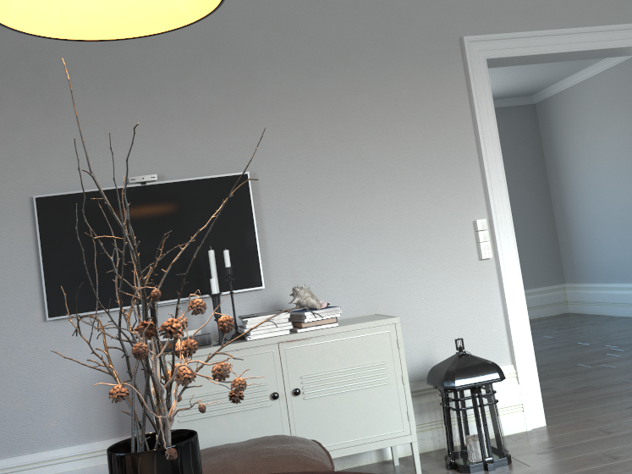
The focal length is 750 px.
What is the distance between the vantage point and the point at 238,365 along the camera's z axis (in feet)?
10.9

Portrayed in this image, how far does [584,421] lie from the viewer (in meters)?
4.13

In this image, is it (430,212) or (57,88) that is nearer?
(57,88)

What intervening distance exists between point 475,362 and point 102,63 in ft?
7.78

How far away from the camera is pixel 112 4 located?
1772 millimetres

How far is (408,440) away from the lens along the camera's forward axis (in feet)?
11.4

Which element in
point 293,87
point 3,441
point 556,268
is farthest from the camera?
point 556,268

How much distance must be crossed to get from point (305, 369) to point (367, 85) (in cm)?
162

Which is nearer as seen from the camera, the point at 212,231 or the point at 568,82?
the point at 212,231

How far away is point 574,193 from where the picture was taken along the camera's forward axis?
348 inches

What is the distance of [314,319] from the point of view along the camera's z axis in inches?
137

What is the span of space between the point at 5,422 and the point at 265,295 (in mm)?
1366

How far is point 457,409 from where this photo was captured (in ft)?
11.6

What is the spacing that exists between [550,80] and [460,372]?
5931mm

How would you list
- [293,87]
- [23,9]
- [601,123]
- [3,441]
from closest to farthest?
[23,9], [3,441], [293,87], [601,123]

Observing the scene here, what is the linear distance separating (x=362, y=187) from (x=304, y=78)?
26.3 inches

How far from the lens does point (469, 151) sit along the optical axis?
418 cm

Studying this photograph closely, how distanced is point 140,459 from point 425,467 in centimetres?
254

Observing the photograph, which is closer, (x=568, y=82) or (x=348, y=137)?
(x=348, y=137)

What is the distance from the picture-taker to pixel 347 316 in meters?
3.98

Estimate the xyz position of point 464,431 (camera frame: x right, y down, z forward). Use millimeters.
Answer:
(693, 901, 3535)

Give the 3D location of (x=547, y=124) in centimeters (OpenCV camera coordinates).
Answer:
(287, -140, 921)

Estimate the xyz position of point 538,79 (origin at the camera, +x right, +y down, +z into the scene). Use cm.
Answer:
(252, -178, 840)
